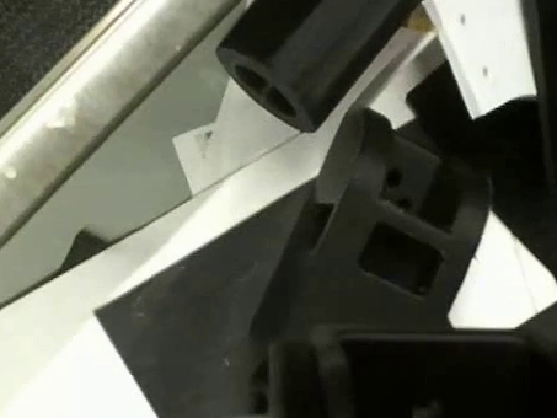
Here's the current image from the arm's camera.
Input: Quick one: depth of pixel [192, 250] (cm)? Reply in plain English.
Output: 29.4 centimeters or so.
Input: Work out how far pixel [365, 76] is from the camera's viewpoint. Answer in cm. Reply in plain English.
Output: I'd say 31.1 centimeters.
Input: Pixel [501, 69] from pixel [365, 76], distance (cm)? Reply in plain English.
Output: My estimate is 4.5 centimeters.
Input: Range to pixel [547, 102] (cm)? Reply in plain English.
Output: It's about 30.2 centimeters away.
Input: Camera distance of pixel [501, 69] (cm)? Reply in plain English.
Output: 29.7 centimeters or so.
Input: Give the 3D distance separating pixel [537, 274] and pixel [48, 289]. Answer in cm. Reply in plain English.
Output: Best guess: 17.1 centimeters.
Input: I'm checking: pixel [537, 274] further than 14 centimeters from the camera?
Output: yes
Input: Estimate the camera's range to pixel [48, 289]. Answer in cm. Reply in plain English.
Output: It's roughly 28.3 centimeters from the lens.
